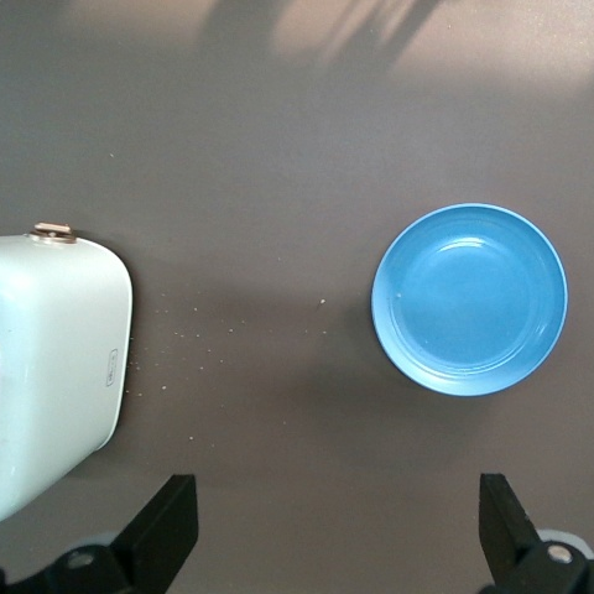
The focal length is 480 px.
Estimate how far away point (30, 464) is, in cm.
37.8
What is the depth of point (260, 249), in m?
0.498
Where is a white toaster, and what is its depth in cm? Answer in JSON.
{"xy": [51, 293], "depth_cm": 36.7}
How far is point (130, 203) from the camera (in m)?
0.488
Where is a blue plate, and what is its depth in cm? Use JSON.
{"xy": [469, 291], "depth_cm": 50.2}
